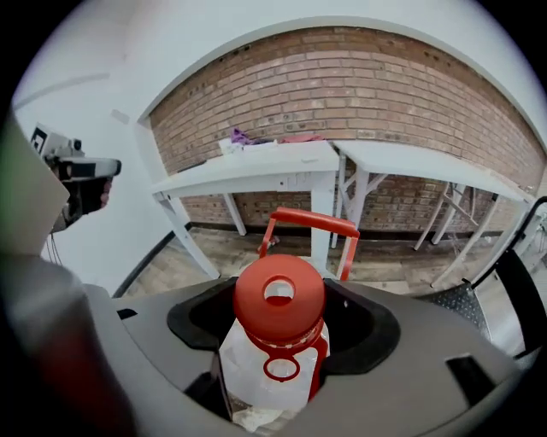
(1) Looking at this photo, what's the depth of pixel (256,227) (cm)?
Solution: Approx. 121.8 centimeters.
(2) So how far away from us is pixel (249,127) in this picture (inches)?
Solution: Approx. 28.6 inches.
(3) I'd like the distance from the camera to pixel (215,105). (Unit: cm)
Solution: Approx. 67.0 centimeters.
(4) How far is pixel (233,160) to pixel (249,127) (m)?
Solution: Approx. 0.528 meters.
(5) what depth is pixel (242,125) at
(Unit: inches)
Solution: Approx. 28.5 inches.
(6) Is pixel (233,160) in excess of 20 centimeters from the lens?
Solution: Yes.
